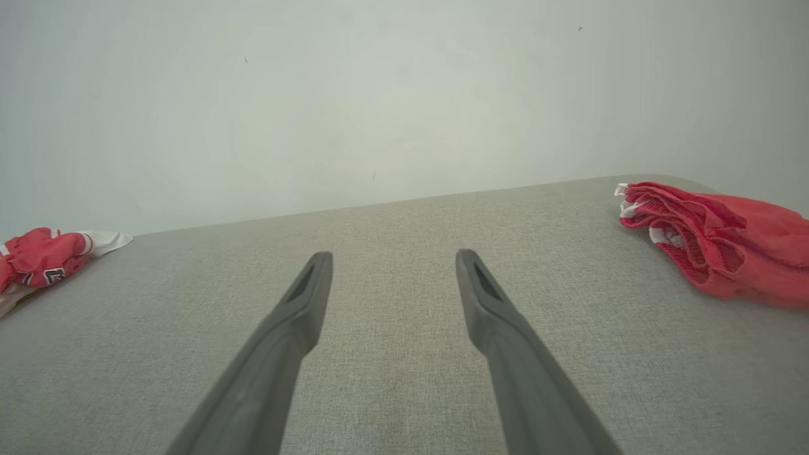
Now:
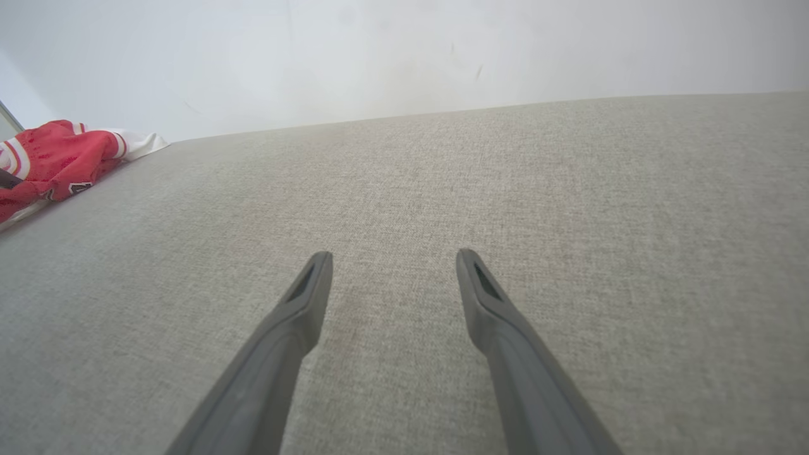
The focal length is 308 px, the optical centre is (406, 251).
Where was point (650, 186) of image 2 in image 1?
[434, 249]
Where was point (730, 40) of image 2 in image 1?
[515, 153]
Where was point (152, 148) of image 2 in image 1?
[116, 245]
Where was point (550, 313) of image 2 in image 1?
[384, 303]
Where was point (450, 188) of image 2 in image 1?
[348, 259]
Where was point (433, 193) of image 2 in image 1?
[340, 262]
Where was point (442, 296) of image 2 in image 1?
[344, 305]
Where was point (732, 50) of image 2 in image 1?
[517, 159]
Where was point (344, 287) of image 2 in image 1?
hidden
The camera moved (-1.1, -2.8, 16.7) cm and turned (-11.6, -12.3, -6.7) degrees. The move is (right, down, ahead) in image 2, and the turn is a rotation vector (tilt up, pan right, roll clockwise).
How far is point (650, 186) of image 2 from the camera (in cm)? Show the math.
In image 1: (434, 249)
Lens distortion: small
Corrected for the turn = (434, 249) rotated by (11.6, 12.3, 6.7) degrees = (508, 192)
Parallax in x = 508 - 650 = -142 px
Pixels from centre = 508 - 406 = 102 px
Depth = (focal length * move right - pixels from centre * move ahead) / parallax = (308 * (-1.1) - 102 * 16.7) / (-142) = (-338.8 - 1703.4) / (-142) = -2042.2 / (-142) = 14.4 cm
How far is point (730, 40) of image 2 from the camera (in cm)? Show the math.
In image 1: (515, 153)
Lens distortion: too large to triangulate
Depth by eye ~ 31.8 cm
